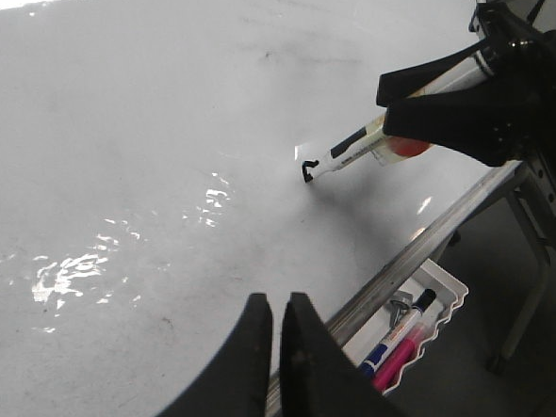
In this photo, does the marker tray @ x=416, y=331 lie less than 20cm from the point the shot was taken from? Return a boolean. False
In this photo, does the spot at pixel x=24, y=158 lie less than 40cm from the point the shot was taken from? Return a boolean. True
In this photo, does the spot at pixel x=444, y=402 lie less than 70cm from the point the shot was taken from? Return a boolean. False
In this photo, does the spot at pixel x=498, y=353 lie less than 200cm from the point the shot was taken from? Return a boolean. True
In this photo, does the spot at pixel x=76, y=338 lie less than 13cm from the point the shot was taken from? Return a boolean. False
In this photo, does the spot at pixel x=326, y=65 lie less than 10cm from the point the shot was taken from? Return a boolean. False
